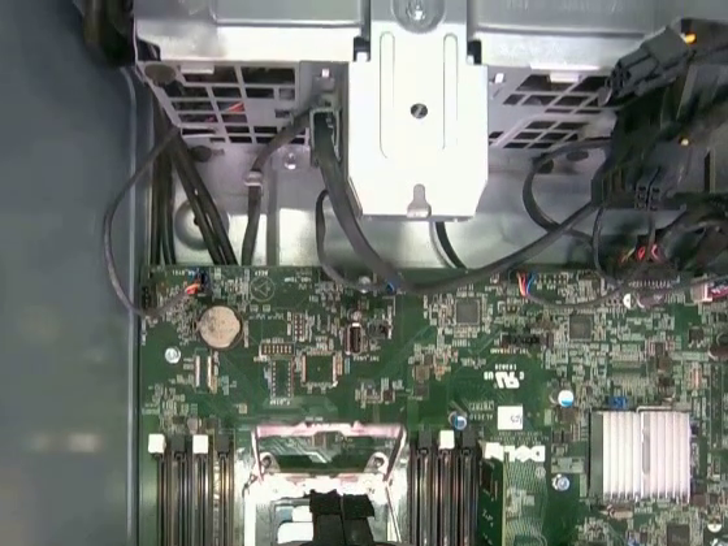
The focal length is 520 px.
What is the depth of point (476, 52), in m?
0.182
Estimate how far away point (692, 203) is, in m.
0.199
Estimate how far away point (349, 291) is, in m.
0.258
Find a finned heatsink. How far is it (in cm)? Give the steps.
Pixel: (640, 447)
Edge pixels: (591, 456), (689, 454)
Size in the image = √((689 − 591)² + (456 − 454)²) = 98 px
True size ≈ 4.7 cm
Depth = focal length × true size ÷ size in the image = 520 × 4.7 ÷ 98 = 24.9 cm
